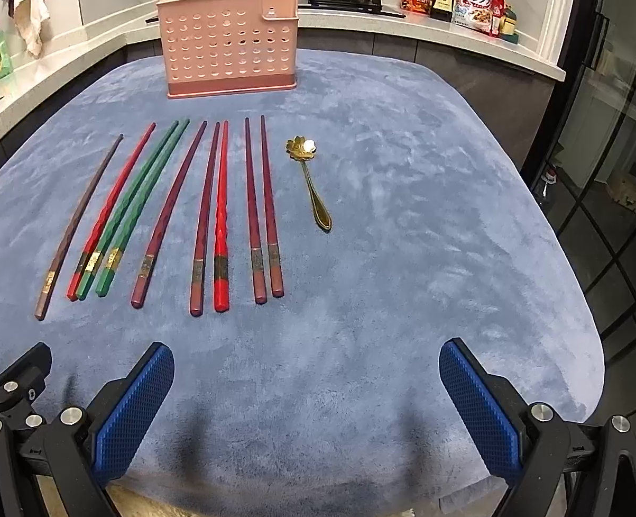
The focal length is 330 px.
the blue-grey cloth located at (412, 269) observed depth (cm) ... 22
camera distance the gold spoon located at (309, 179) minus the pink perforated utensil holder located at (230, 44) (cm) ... -7
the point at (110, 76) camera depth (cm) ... 48
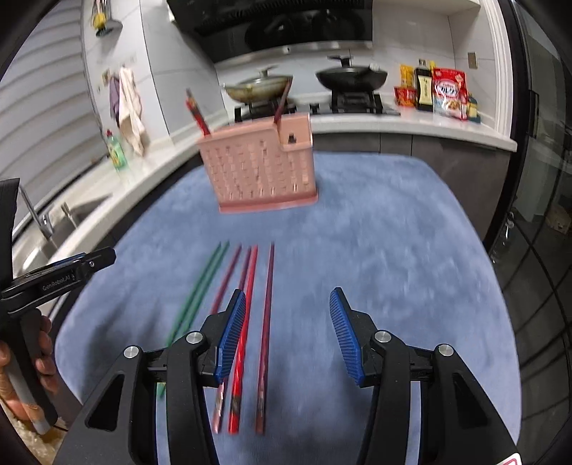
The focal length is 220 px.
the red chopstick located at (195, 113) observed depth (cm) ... 32
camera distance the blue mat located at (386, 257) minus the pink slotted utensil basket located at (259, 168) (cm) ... -8
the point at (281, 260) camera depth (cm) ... 29
